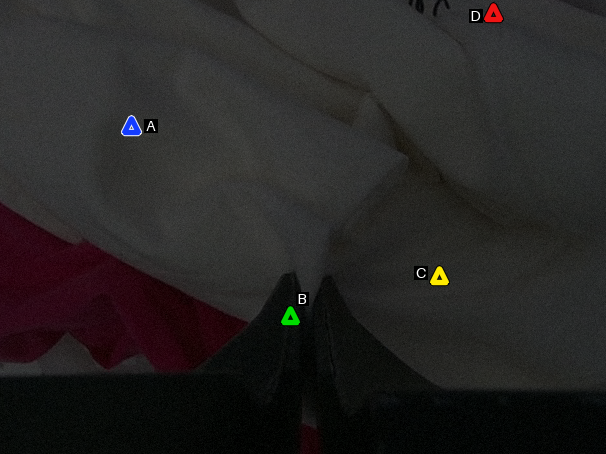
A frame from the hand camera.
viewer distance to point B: 11.1cm.
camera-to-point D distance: 20.3cm.
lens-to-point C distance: 16.2cm.
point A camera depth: 15.4cm.
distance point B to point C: 7.0cm.
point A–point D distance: 14.9cm.
